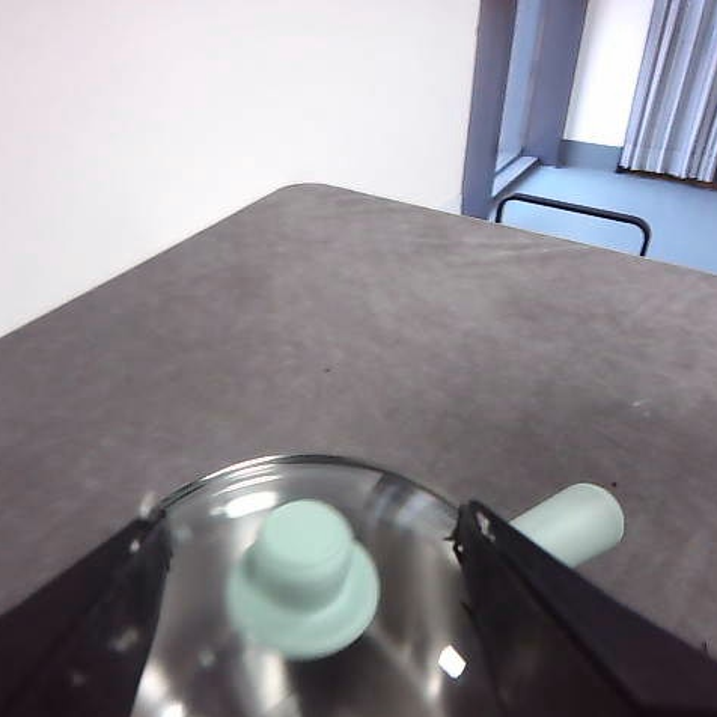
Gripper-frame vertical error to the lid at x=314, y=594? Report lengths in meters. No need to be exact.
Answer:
down 0.07 meters
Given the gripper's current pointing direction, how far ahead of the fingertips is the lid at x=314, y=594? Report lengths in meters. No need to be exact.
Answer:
about 0.07 meters
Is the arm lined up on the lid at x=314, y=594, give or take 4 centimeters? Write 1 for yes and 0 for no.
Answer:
0
